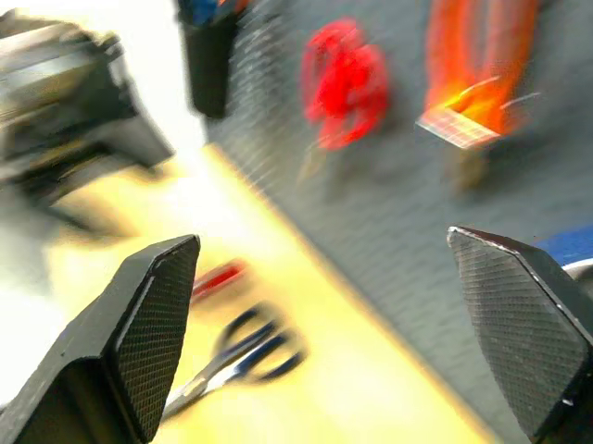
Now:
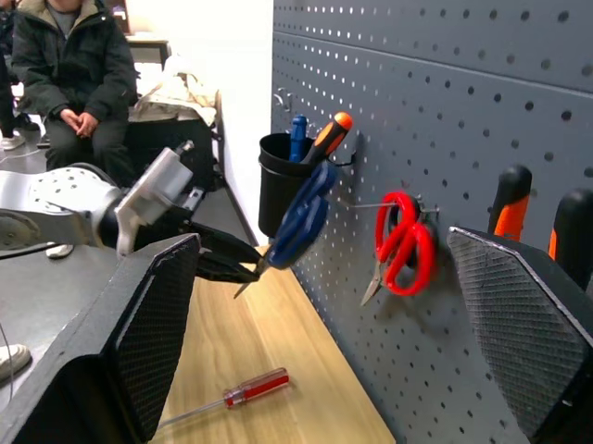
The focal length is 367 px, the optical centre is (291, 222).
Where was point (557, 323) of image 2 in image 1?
on the gripper
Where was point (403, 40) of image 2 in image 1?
out of view
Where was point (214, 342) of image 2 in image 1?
hidden
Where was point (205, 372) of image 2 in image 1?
hidden
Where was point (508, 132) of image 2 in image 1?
out of view
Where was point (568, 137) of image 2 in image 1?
out of view
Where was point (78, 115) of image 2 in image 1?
out of view
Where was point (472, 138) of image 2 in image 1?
out of view
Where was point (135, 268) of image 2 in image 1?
on the gripper
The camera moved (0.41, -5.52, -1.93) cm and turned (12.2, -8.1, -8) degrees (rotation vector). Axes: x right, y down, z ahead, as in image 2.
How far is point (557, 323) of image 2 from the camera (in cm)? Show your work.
Match in image 1: it moves with the camera, so can't triangulate
Estimated depth ≈ 6.4 cm
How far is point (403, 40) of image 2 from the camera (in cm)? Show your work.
Match in image 1: out of view, so can't triangulate
Estimated depth ≈ 30.7 cm
